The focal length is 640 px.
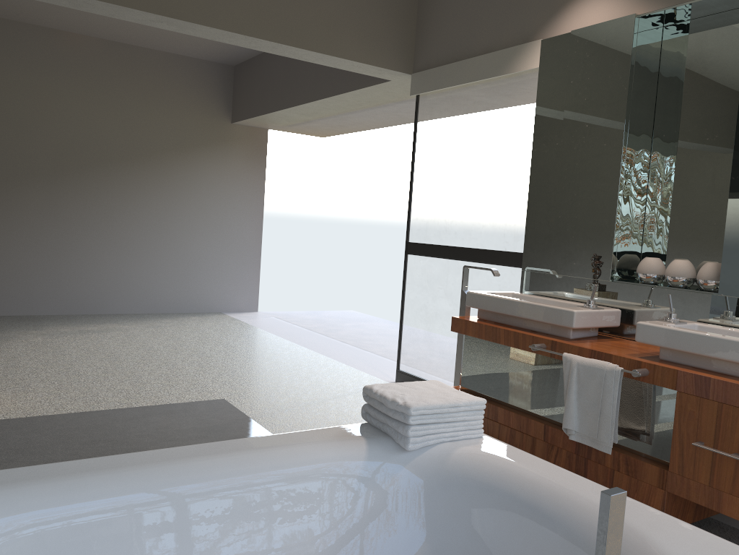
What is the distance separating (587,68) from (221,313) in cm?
554

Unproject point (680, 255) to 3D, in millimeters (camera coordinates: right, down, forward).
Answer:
(1548, -78, 3188)

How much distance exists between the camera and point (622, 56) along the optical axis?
3.22 m

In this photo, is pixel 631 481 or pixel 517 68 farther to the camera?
pixel 517 68

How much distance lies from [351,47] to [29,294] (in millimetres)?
4541

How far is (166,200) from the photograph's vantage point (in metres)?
7.44

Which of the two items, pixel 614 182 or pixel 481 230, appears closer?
pixel 614 182

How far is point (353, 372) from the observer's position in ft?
16.9

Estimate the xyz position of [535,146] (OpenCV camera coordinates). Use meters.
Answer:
(0.96, -0.72, 3.71)

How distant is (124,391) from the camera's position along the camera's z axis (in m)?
4.17

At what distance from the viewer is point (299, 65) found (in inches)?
247

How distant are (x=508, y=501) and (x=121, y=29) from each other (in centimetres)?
636

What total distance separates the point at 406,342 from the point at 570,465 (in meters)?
8.52

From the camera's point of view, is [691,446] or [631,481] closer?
[691,446]

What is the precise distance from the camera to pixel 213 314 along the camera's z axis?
770cm

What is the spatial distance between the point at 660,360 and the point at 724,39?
1.58 meters

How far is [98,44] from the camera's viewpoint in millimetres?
6892

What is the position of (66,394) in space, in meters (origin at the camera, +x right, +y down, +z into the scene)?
(-1.90, 0.77, 4.00)

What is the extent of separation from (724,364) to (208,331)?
5.11 metres

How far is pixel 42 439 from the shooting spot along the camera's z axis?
3208mm

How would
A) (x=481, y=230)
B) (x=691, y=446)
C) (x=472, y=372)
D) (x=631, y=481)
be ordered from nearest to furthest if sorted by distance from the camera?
(x=691, y=446), (x=631, y=481), (x=472, y=372), (x=481, y=230)

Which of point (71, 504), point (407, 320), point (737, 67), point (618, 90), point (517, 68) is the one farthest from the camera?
point (407, 320)

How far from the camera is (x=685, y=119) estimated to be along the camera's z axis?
318 centimetres
